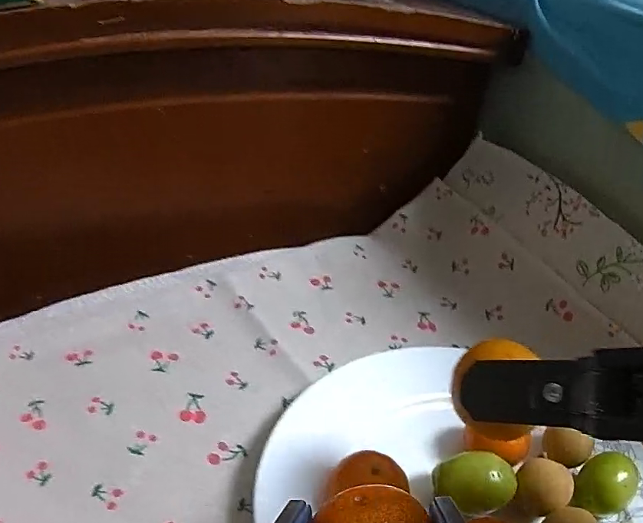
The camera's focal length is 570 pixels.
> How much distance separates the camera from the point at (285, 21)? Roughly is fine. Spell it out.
Twelve inches
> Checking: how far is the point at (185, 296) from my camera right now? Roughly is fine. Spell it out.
Thirteen inches
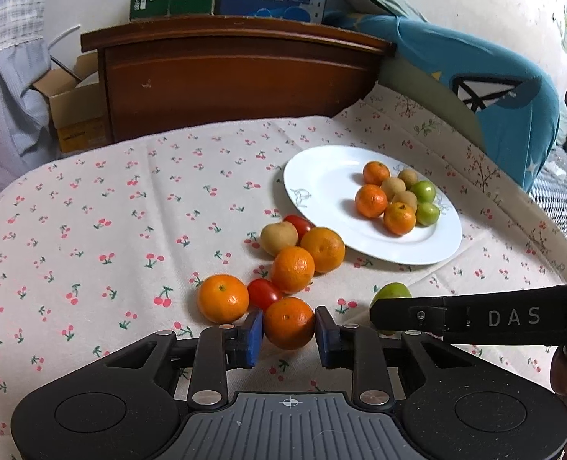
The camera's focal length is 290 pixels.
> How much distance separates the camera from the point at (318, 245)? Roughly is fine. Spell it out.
Eight inches
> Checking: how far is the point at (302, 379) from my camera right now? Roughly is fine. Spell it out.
Six inches
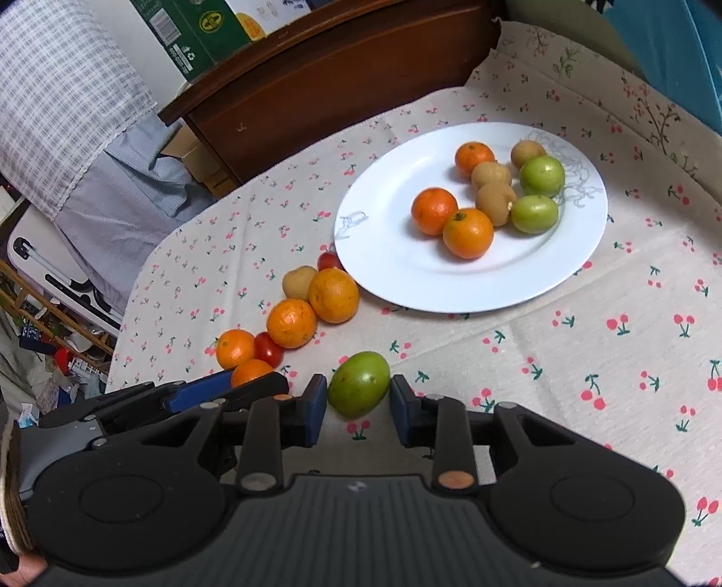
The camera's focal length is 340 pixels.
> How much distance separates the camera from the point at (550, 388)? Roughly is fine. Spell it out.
Five inches
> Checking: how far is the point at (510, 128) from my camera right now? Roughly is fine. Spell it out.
Ten inches
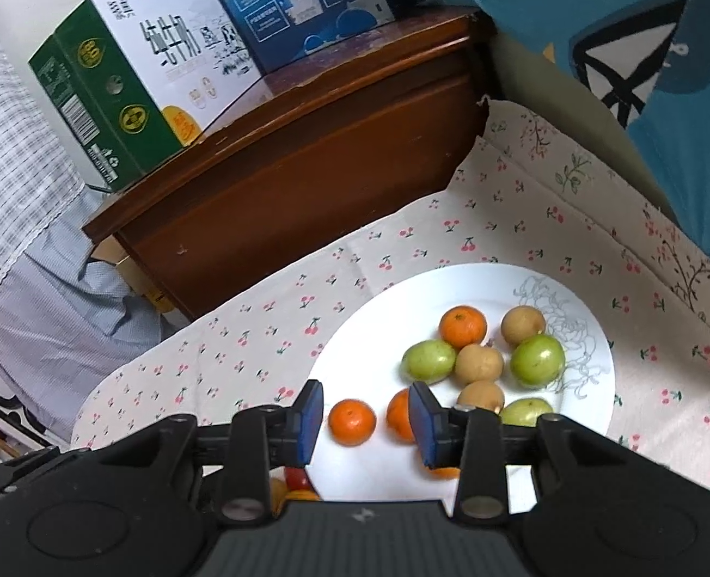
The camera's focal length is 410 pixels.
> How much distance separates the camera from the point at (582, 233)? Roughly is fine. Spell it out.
Ten inches
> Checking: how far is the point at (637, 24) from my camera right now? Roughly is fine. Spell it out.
Five inches
